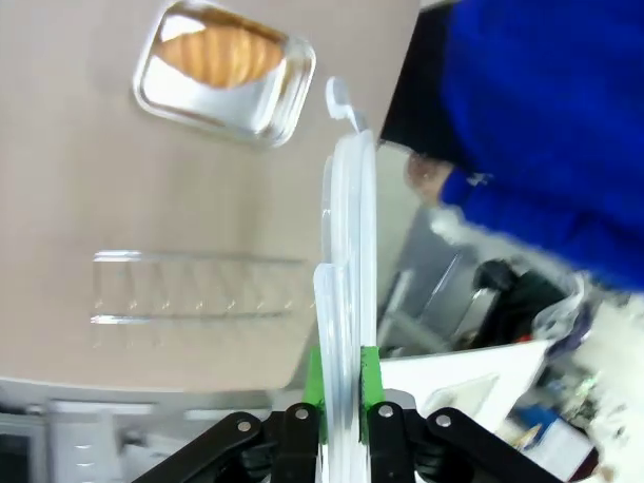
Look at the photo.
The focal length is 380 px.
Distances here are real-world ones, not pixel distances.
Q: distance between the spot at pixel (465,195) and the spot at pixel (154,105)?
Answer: 17.7 inches
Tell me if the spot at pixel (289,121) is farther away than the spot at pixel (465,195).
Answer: no
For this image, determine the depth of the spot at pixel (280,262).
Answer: 21.5 inches
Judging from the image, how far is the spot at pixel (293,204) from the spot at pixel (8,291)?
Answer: 15.7 inches
